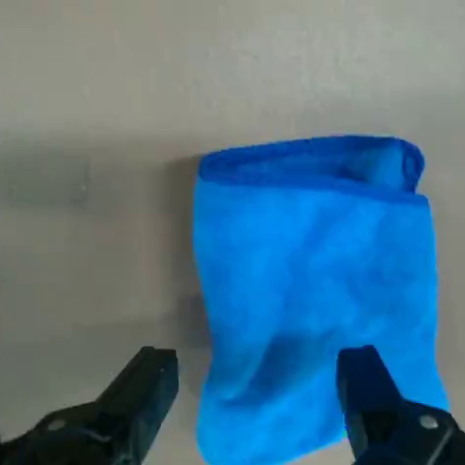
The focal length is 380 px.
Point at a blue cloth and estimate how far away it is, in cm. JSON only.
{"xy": [316, 256], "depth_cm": 15.0}
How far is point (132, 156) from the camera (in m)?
0.16
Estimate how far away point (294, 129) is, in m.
0.17
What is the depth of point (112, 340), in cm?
17.9
